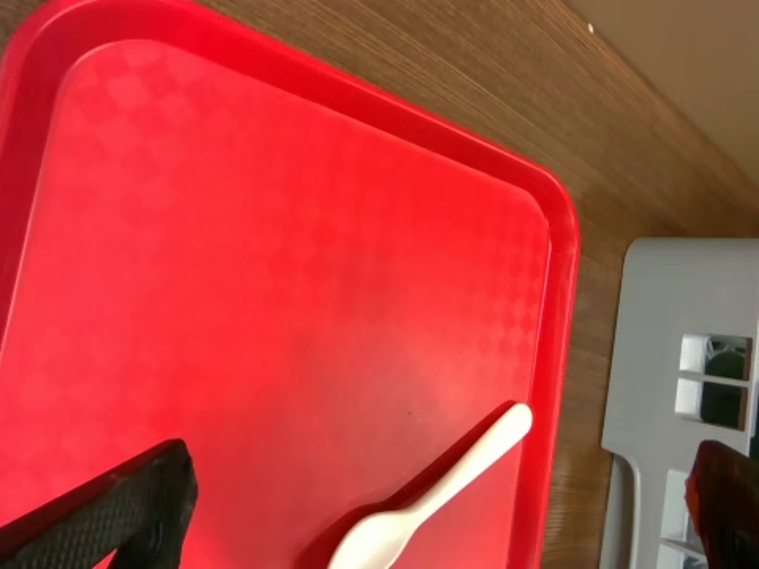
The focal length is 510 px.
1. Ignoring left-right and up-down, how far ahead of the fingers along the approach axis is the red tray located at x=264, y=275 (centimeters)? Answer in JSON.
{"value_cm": 13.7}
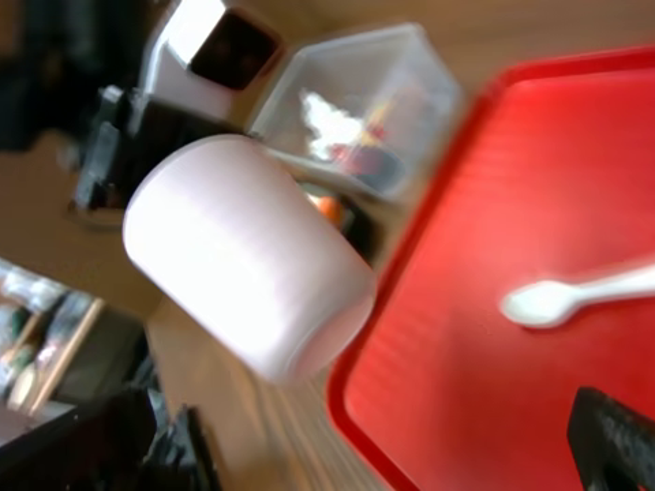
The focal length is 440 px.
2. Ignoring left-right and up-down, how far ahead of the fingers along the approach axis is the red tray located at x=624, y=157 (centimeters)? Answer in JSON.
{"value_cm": 26.4}
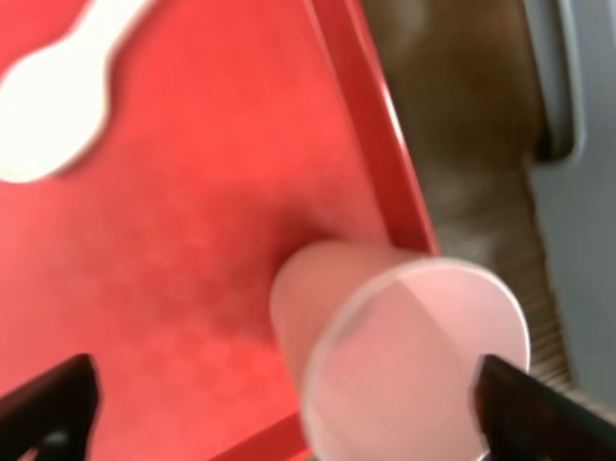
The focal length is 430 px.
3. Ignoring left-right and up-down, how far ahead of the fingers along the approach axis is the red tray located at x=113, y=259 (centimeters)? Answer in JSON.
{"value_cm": 8.0}
